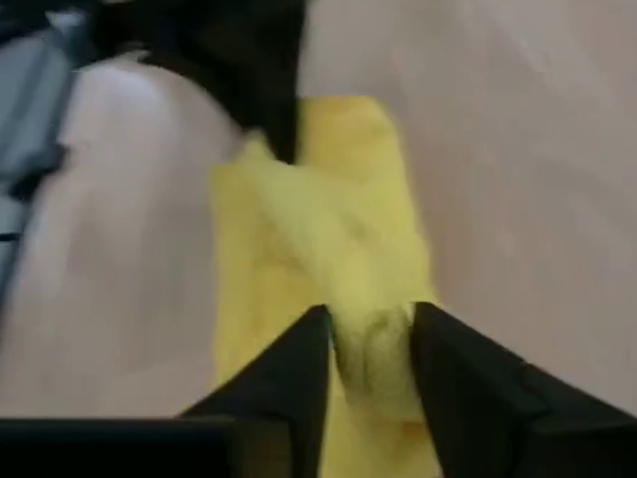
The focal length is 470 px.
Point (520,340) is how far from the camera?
17.6cm
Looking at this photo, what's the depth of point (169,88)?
37.3cm
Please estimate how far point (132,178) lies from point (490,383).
30.9cm
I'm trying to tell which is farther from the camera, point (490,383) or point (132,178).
point (132,178)
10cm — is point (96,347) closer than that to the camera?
no
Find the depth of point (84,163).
36.1cm
